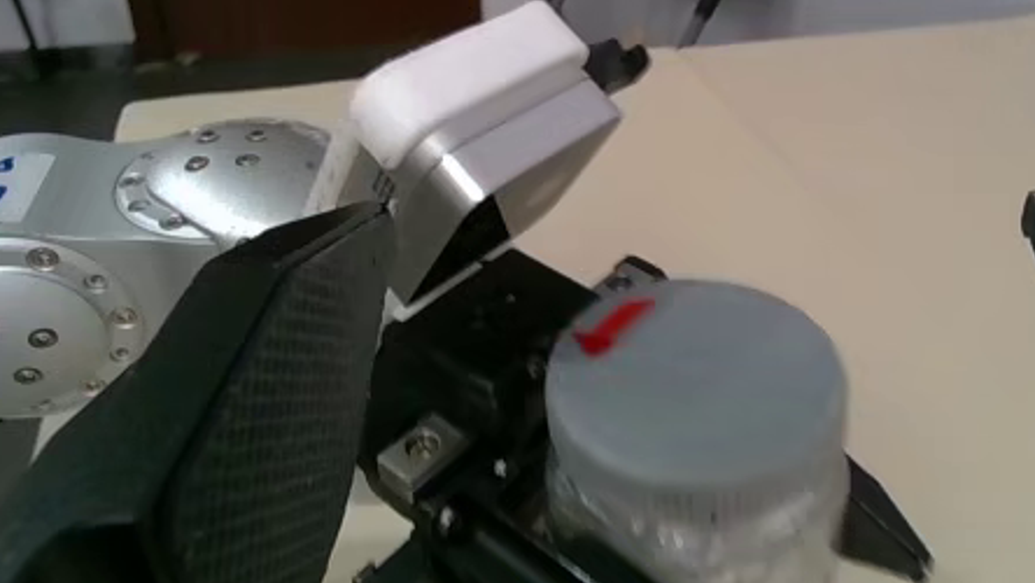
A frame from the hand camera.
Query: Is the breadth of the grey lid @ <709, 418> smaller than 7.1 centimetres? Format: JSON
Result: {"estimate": true}
